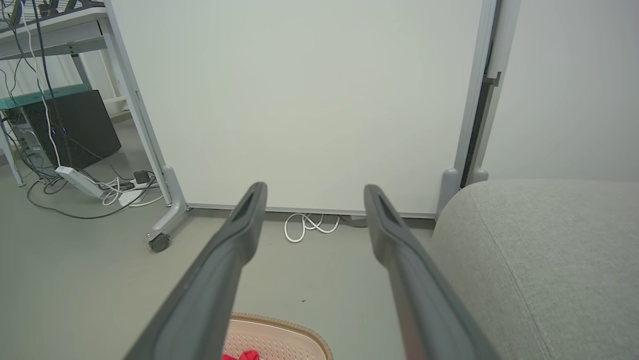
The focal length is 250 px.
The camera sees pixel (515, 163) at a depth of 26.3 inches.
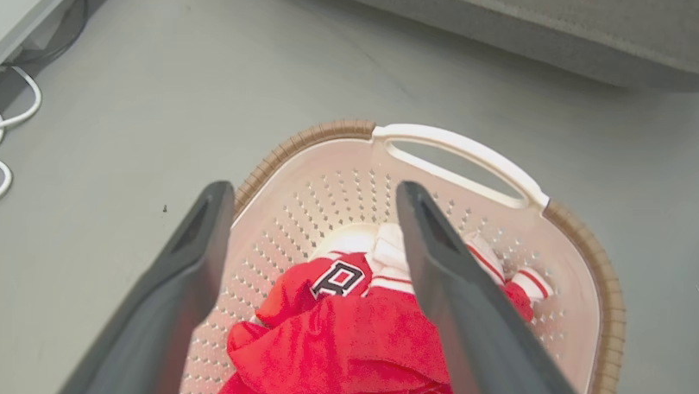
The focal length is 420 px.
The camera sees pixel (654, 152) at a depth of 16.6 inches.
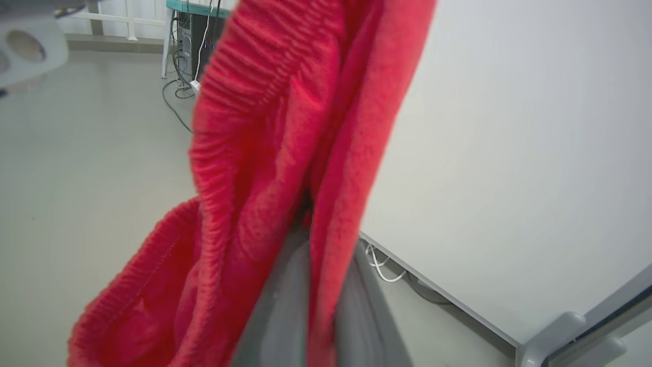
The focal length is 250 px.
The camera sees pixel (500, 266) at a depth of 22.7 inches.
